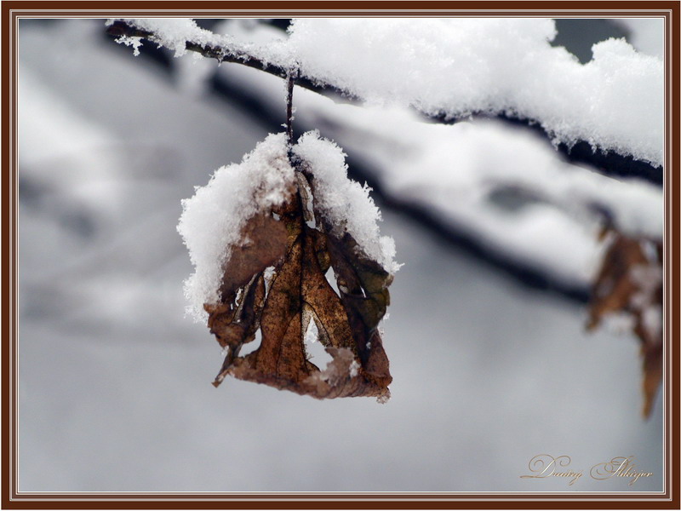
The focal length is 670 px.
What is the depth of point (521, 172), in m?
0.182
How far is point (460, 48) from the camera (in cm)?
16.5
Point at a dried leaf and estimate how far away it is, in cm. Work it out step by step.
Pixel: (303, 307)
Endpoints: (257, 216), (347, 395)
Span in the image = √((347 − 257)² + (395 − 216)²) = 200 px
True span ≈ 5.2 cm
Distance from the camera = focal length × true span ÷ span in the image = 670 × 5.2 ÷ 200 = 17.4 cm
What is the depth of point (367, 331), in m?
0.169
